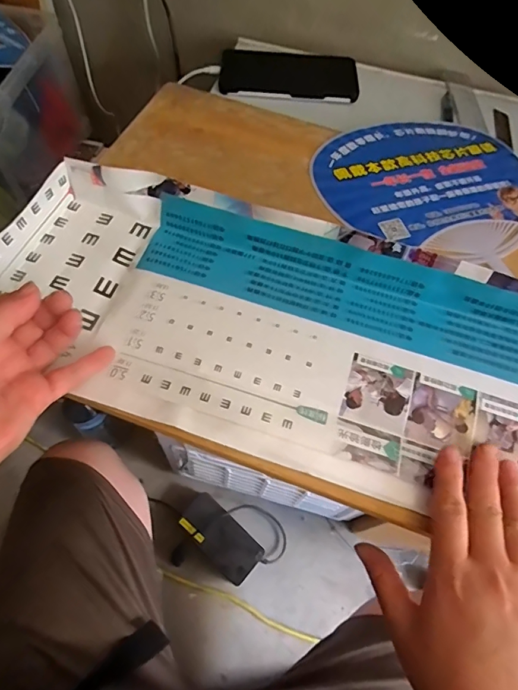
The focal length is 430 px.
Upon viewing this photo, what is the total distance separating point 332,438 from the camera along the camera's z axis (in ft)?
0.946

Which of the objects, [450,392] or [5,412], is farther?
[450,392]

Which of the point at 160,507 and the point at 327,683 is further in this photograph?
the point at 160,507

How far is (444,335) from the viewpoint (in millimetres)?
336

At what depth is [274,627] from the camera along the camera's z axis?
79.6 centimetres

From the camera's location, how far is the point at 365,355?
31.8 cm

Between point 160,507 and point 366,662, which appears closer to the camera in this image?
point 366,662

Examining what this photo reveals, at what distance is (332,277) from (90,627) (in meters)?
0.427

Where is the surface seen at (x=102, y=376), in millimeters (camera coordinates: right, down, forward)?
(-111, 22, 301)

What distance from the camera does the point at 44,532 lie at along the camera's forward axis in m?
0.475

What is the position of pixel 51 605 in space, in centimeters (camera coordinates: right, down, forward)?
(-21.4, 26.9, 43.7)

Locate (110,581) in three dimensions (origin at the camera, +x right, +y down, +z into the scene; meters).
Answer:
(-0.166, 0.264, 0.475)

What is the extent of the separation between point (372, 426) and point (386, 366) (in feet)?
0.157

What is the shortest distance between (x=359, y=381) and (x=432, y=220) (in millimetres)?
192

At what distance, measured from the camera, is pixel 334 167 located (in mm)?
427

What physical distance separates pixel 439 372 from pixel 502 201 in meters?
0.219

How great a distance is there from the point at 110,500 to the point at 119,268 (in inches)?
12.64

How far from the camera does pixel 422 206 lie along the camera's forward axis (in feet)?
1.338

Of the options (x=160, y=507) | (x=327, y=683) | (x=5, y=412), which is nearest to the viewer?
(x=5, y=412)

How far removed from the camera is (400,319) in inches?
13.36

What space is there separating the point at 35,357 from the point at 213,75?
41.6cm

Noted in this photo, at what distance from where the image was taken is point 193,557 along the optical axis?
0.841 metres

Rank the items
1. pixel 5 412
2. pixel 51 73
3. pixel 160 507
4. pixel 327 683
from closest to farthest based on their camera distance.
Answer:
pixel 5 412 < pixel 327 683 < pixel 51 73 < pixel 160 507
